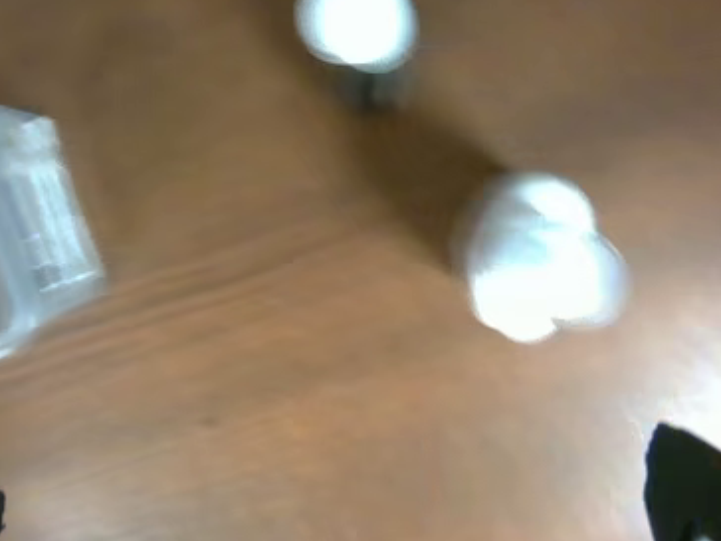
The estimated depth of the spot at (x=391, y=442) from the camera is 36cm.
The spot at (x=500, y=391) sits 35cm from the camera.
A straight line from the spot at (x=500, y=391) to the spot at (x=70, y=254) would be 24cm long.
The distance from the camera to the spot at (x=145, y=339) comes out to 36cm.
The 3D distance between the spot at (x=145, y=339) and the spot at (x=391, y=442) comes to 15cm.
